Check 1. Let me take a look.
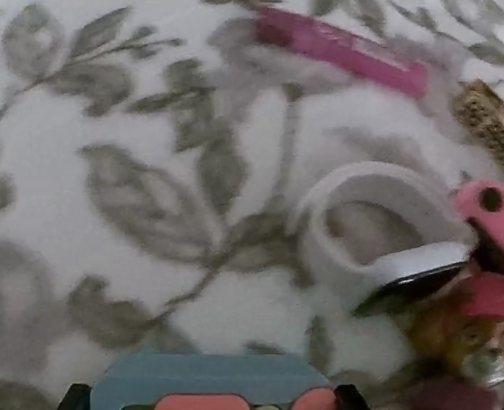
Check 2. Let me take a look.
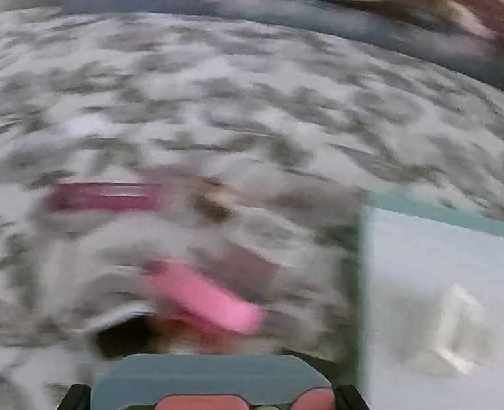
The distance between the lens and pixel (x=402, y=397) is 212 millimeters.
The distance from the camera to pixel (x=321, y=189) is 301 millimeters.
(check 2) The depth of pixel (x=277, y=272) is 221 millimeters.
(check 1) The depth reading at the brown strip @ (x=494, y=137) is 176 millimeters.
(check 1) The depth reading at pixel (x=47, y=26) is 155 millimeters.
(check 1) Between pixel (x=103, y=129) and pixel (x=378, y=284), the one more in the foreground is pixel (x=378, y=284).
